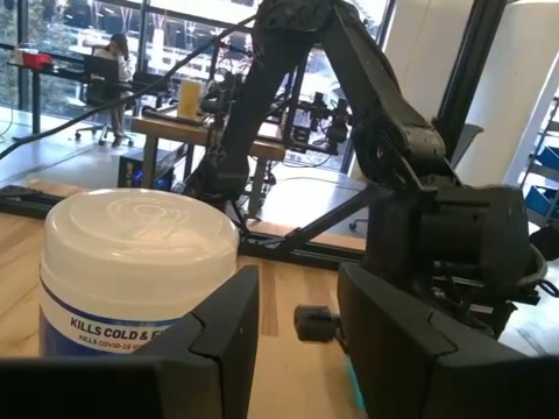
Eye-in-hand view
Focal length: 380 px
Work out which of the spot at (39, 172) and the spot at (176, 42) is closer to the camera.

The spot at (39, 172).

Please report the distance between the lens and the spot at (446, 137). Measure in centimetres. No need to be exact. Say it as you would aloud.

Sixty-two centimetres.

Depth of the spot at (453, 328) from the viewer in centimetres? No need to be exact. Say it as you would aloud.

Seven centimetres.

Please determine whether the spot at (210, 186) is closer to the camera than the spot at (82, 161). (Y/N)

Y.

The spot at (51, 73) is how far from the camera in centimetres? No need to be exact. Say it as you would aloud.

Three hundred forty-four centimetres.

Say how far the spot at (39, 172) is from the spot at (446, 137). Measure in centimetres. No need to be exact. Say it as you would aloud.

Three hundred twenty-seven centimetres.

